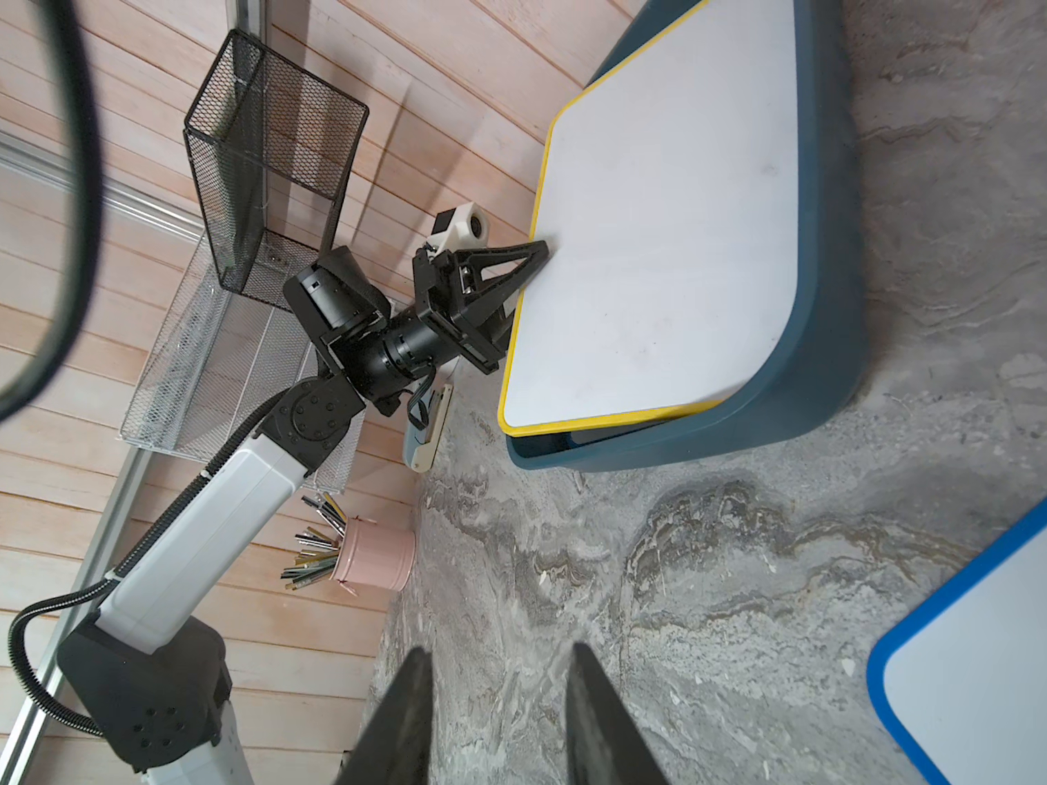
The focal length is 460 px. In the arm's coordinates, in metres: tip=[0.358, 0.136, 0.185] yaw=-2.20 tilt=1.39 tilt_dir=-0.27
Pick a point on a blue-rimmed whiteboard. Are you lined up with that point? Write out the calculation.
Blue-rimmed whiteboard: pixel (1032, 677)
Spot straight below the gripper: (957, 743)
Offset right in the image ≈ 0.029 m
Offset up in the image ≈ 0.013 m
Image right, in the arm's axes = (cos(yaw), sin(yaw)) = (cos(-2.20), sin(-2.20)) = (-0.589, -0.808)
Image up, in the arm's axes = (-sin(yaw), cos(yaw)) = (0.808, -0.589)
Move = offset right × image right + offset up × image up = 0.029 × (-0.589, -0.808) + 0.013 × (0.808, -0.589) = (-0.007, -0.031) m
Target = tip + move = (0.358, 0.136) + (-0.007, -0.031) = (0.351, 0.105) m
Length of the move = √((-0.007)² + (-0.031)²) = 0.032 m
Lined up (within 0.02 m)? 0.032 ≥ 0.02, so no
